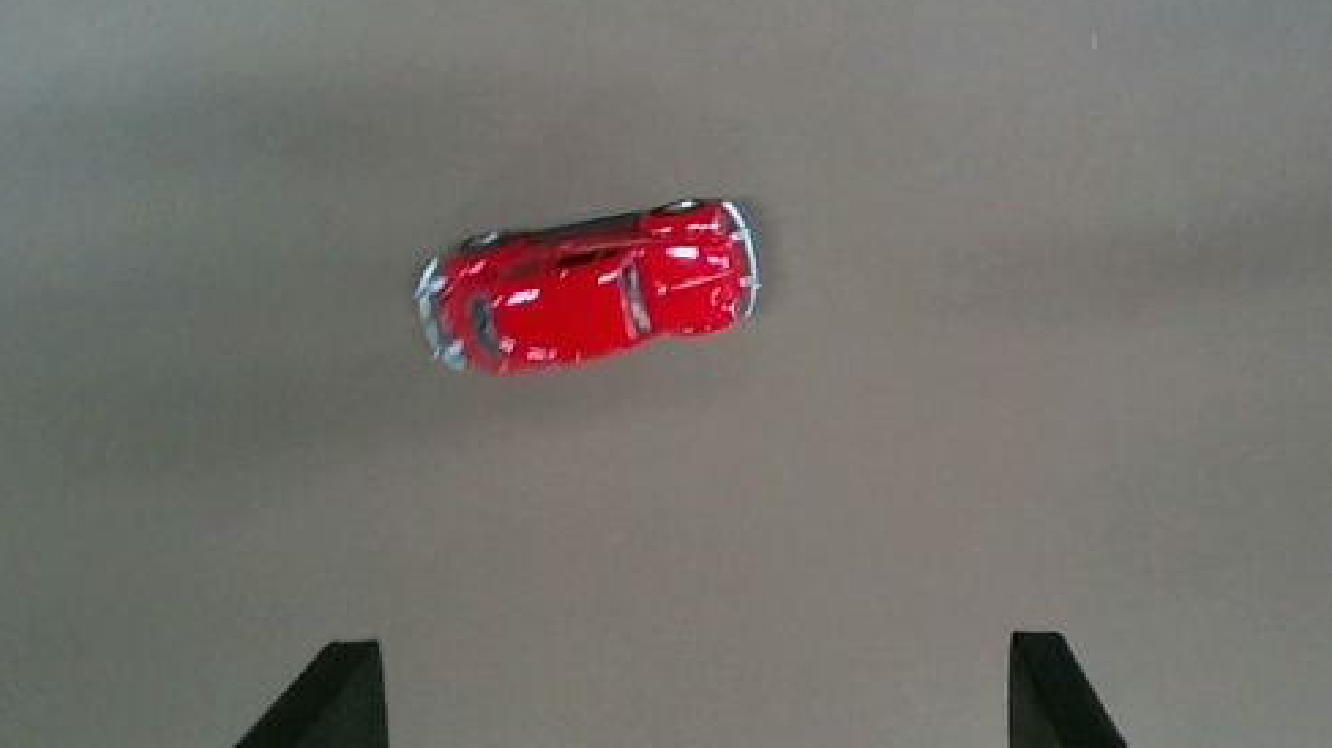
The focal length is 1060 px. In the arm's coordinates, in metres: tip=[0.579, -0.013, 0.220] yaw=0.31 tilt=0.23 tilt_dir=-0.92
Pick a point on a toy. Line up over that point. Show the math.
Toy: pixel (590, 288)
Where the gripper would land: (690, 258)
Gap right in the image ~ -0.034 m
Gap up in the image ~ -0.008 m
Image right, in the arm's axes = (cos(yaw), sin(yaw)) = (cos(0.31), sin(0.31)) = (0.952, 0.305)
Image up, in the arm's axes = (-sin(yaw), cos(yaw)) = (-0.305, 0.952)
Move = gap right * image right + gap up * image up = -0.034 * (0.952, 0.305) + (-0.008) * (-0.305, 0.952) = (-0.030, -0.018) m
Goal = tip + move = (0.579, -0.013) + (-0.030, -0.018) = (0.549, -0.031) m
Distance to move = sqrt((-0.030)**2 + (-0.018)**2) = 0.035 m
Already lined up (within 0.02 m)? 0.035 >= 0.02, so no
